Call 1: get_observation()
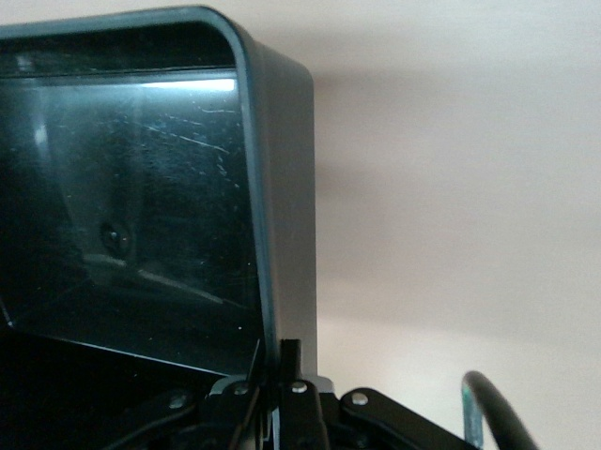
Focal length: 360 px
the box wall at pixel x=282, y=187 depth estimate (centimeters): 14
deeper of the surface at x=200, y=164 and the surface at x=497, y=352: surface at x=497, y=352
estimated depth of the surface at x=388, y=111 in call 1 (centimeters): 31
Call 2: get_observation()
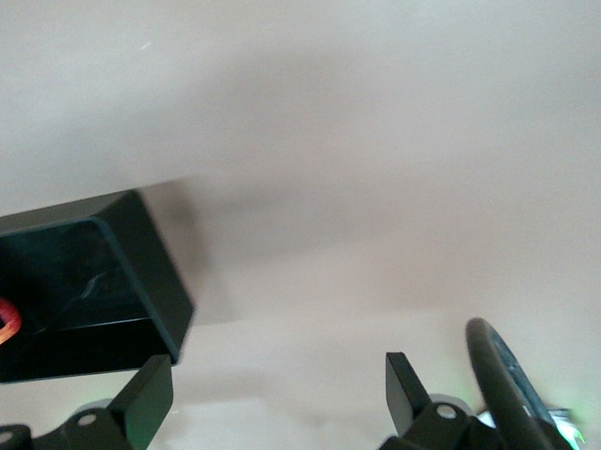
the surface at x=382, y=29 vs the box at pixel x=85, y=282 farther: box at pixel x=85, y=282
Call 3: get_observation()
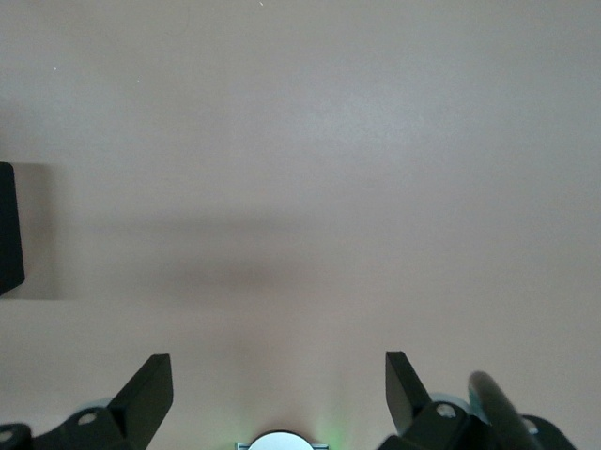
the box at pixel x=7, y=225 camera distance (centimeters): 62
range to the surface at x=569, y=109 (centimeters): 62
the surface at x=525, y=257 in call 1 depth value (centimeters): 35
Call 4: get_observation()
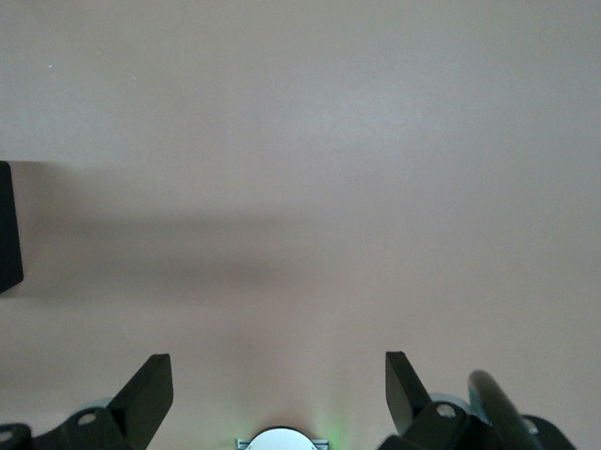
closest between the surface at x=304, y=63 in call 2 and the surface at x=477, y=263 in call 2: surface at x=304, y=63 in call 2
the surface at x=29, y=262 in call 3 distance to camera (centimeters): 67
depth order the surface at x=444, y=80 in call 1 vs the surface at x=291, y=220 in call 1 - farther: surface at x=444, y=80 in call 1
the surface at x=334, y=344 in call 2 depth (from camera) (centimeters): 60
